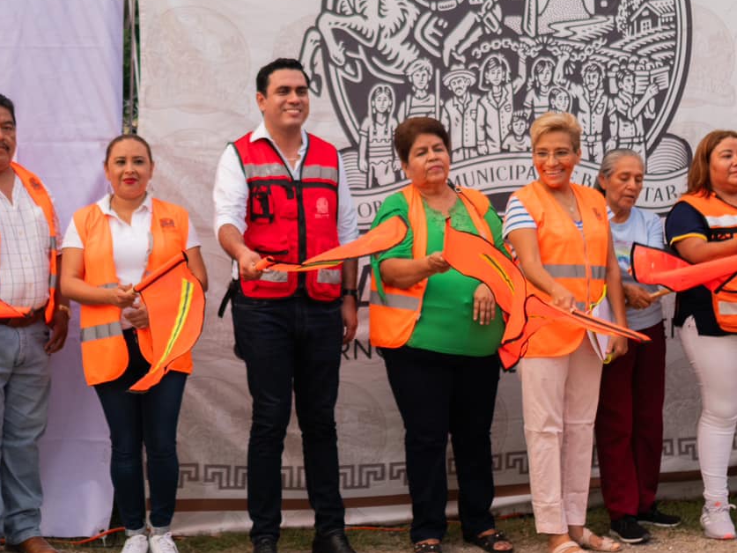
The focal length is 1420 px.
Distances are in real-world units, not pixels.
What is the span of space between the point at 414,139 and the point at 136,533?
5.88 ft

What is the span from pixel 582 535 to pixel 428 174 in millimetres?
1502

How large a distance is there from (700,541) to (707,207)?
1.30 m

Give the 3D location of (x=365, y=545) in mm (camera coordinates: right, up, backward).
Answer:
(-15, -1048, -5658)

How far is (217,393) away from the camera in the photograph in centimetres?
582

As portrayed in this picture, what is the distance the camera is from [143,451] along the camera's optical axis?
211 inches

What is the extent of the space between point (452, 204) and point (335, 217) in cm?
43

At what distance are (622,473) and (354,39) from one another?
81.7 inches

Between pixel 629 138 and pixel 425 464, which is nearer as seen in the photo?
pixel 425 464

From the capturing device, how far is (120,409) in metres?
5.20

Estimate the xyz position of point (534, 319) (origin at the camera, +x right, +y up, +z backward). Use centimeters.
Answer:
(61, -15, -530)

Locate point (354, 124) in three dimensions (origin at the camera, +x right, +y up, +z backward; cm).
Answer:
(-6, 65, -599)

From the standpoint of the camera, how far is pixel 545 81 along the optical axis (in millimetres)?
6194

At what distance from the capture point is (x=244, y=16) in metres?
5.82

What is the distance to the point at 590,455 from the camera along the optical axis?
552cm

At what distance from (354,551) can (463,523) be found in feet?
1.59

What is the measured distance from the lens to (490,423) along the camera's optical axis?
17.8ft

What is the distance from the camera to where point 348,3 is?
5.96 metres

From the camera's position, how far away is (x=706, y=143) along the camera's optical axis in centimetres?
574

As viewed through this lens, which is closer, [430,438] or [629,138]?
[430,438]
